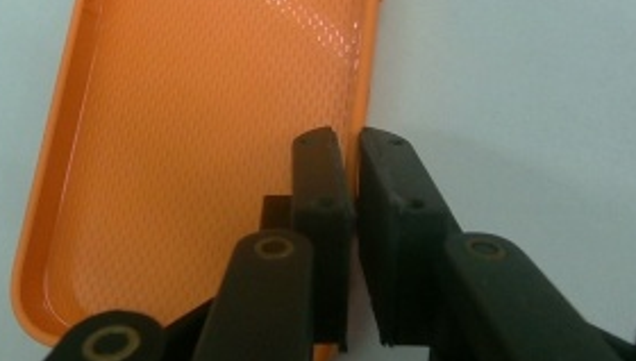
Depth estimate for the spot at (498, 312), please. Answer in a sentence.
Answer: Measured from the camera, the spot at (498, 312) is 0.058 m away.
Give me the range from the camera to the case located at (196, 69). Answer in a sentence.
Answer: Relative to the camera, the case located at (196, 69) sits at a depth of 0.125 m.
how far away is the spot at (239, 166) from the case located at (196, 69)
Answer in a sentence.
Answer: Measured point to point, the case located at (196, 69) and the spot at (239, 166) are 0.032 m apart.
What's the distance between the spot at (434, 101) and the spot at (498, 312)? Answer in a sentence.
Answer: The direct distance between the spot at (434, 101) and the spot at (498, 312) works out to 0.067 m.
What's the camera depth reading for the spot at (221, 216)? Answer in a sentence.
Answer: Judging by eye, the spot at (221, 216) is 0.106 m from the camera.
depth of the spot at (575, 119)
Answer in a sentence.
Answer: The range from the camera to the spot at (575, 119) is 0.111 m.
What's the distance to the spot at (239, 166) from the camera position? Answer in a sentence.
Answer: The camera sees the spot at (239, 166) at a depth of 0.111 m.
